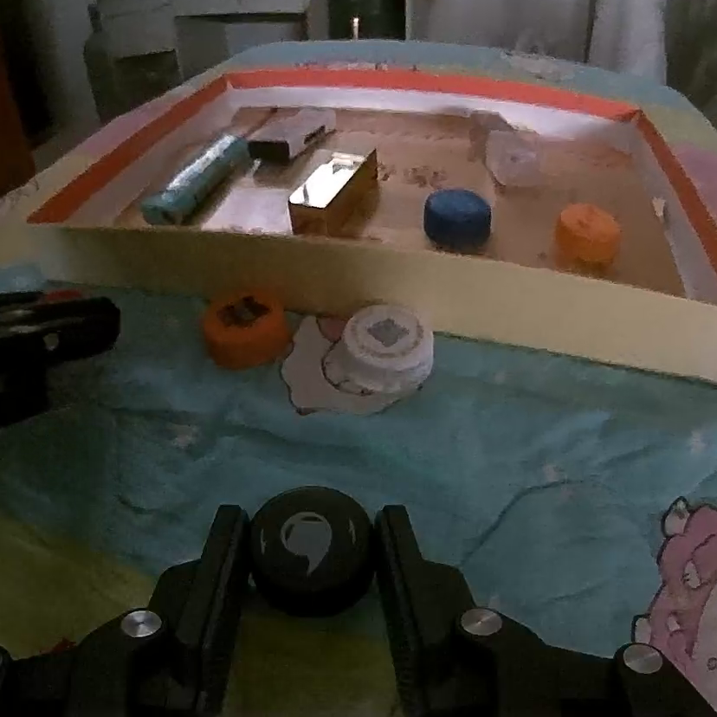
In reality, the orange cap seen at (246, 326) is 2.8 cm wide.
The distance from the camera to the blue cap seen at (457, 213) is 21.1 cm.
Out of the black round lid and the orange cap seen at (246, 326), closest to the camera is the black round lid.
